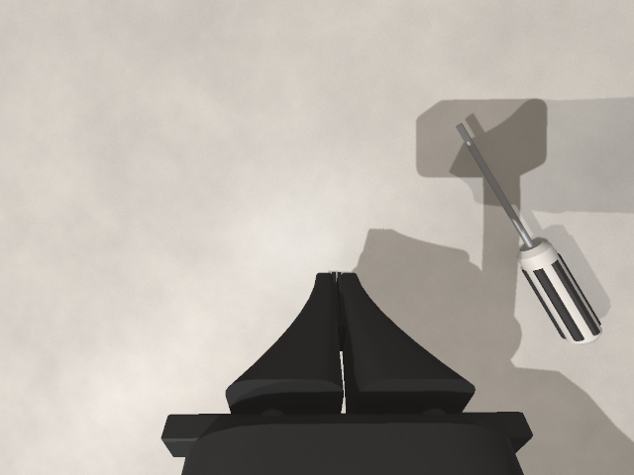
estimated depth of the screwdriver at [546, 272]:
17.0 centimeters
sensor-to-surface at [424, 172] distance:
18.9 centimeters
dist the screwdriver at [546, 272] to the surface at [459, 7]:
14.4 centimeters
the surface at [574, 120] depth:
17.7 centimeters
depth at the surface at [459, 7]:
18.0 centimeters
the surface at [584, 107]–the surface at [490, 126] distance:
4.6 centimeters
range to the surface at [543, 120]:
17.9 centimeters
Distance (the surface at [543, 120], the surface at [589, 119]):
2.2 centimeters
